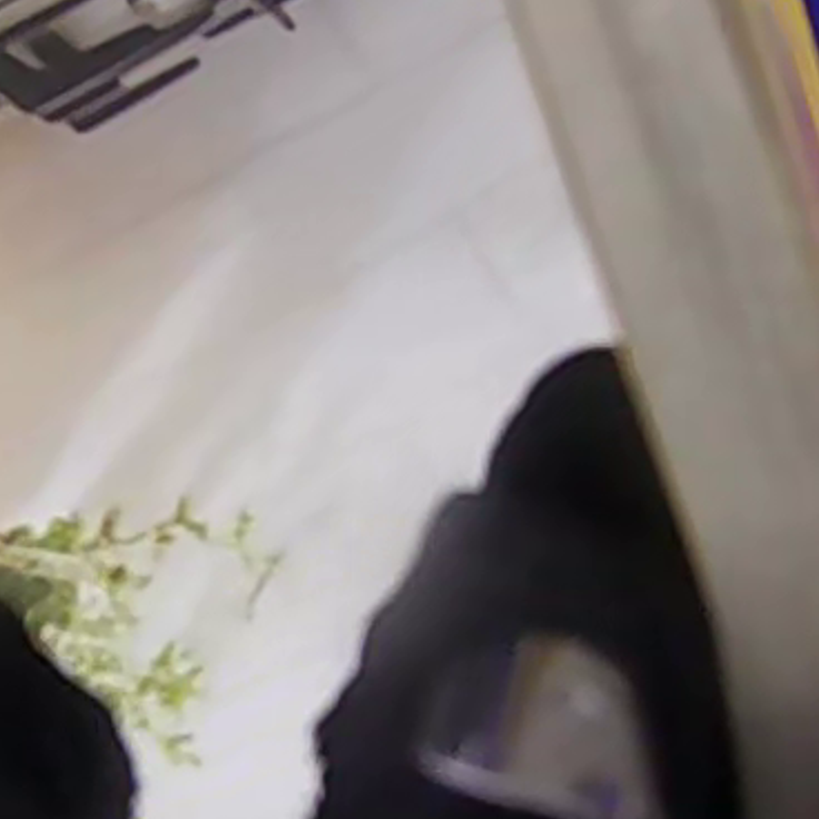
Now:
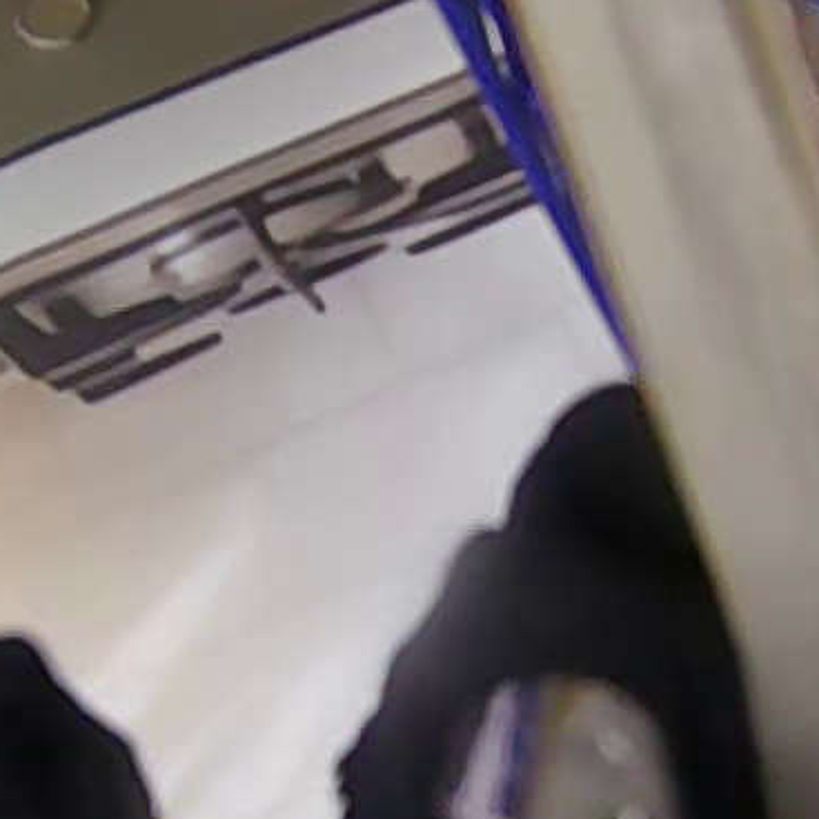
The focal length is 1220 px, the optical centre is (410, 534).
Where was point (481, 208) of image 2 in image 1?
out of view
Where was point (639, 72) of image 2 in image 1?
moved
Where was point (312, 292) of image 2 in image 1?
[281, 11]
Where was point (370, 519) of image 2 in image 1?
[345, 223]
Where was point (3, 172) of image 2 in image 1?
out of view
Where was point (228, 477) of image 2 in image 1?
[210, 193]
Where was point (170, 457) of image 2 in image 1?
[155, 179]
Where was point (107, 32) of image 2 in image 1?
out of view
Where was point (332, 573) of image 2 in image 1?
[315, 275]
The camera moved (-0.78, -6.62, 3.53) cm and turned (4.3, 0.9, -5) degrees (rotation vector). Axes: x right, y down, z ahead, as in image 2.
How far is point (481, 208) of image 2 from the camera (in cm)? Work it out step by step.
Match in image 1: out of view, so can't triangulate
Estimated depth ~ 36.1 cm
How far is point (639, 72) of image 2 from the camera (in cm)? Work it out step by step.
Match in image 1: it moved, so can't triangulate
Estimated depth ~ 7.5 cm
